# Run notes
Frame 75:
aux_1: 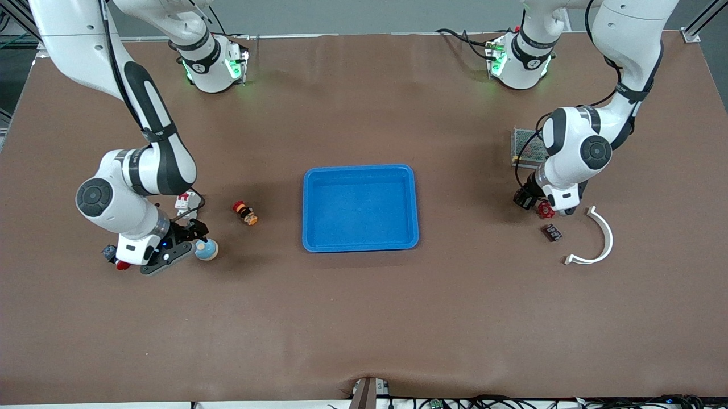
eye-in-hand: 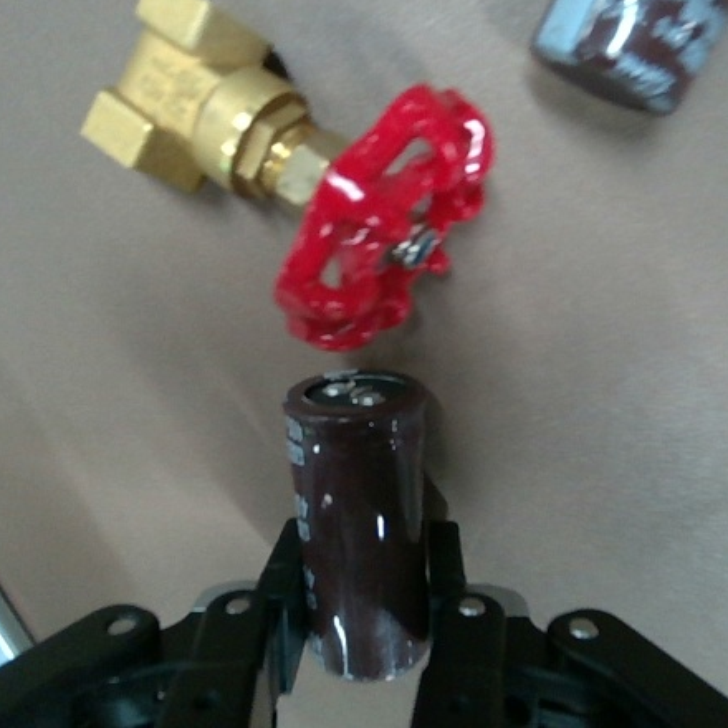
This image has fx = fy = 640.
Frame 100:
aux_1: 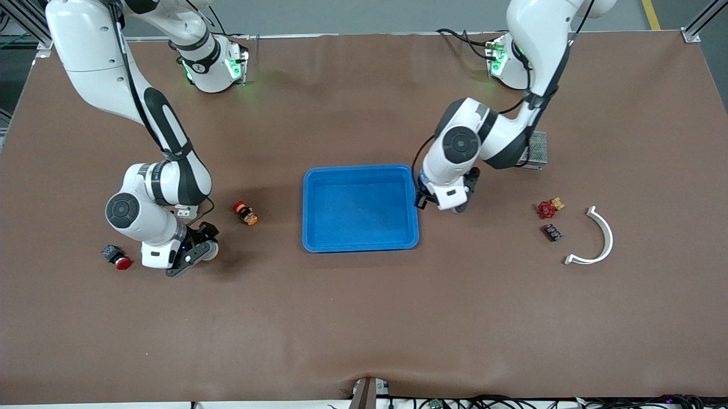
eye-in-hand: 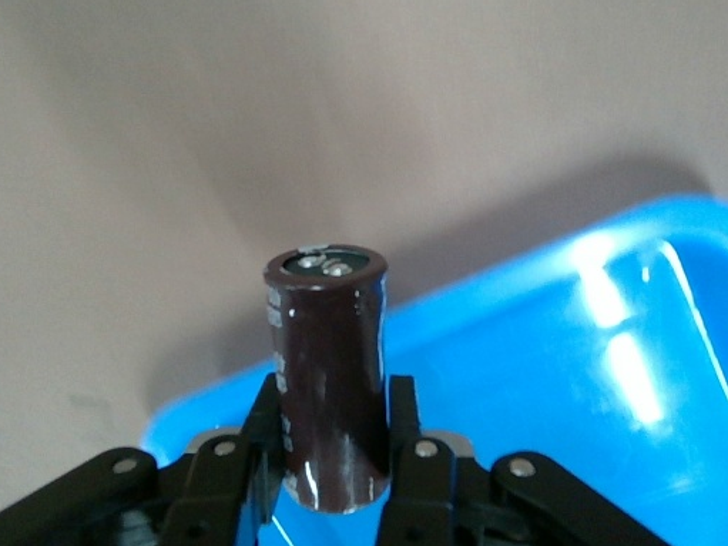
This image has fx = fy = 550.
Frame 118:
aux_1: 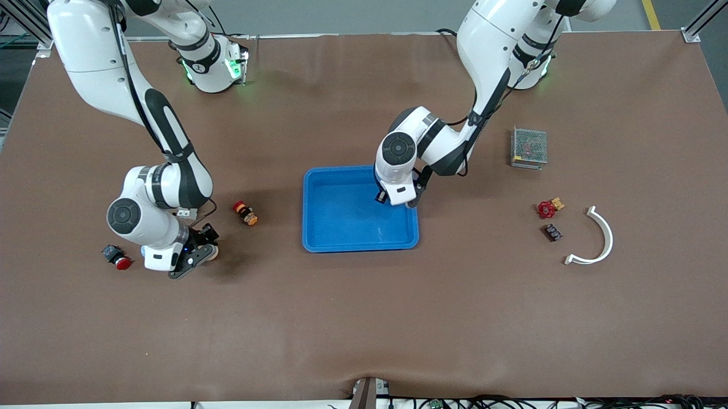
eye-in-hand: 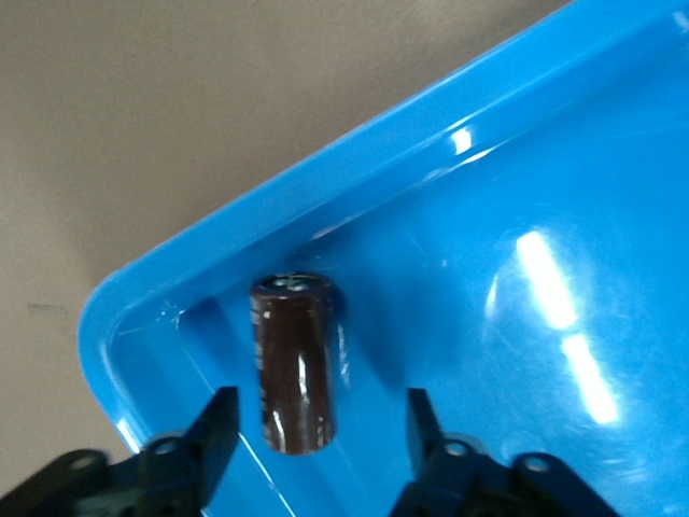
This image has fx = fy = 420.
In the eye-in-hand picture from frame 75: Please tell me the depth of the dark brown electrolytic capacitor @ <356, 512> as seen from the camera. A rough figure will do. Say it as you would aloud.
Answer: Twelve centimetres.
